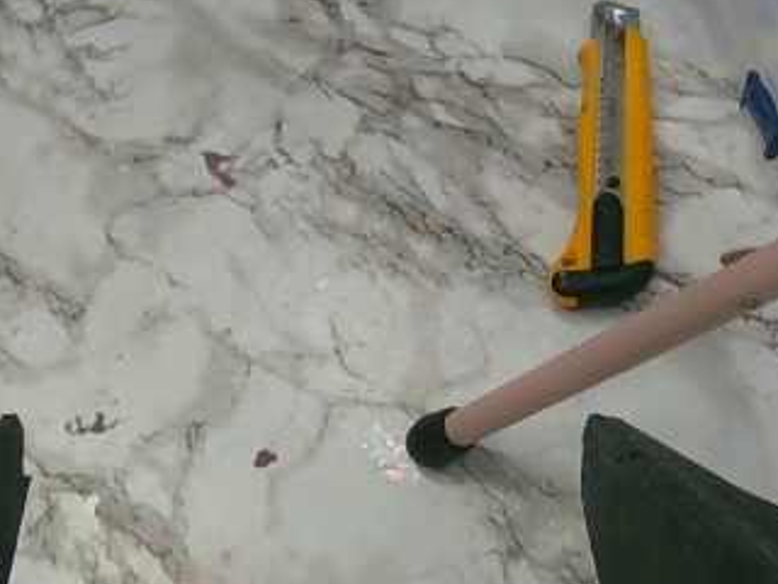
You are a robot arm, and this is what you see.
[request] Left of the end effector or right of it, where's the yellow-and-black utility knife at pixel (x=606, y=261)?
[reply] Right
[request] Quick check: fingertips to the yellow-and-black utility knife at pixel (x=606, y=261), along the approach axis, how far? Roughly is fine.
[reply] 7 inches
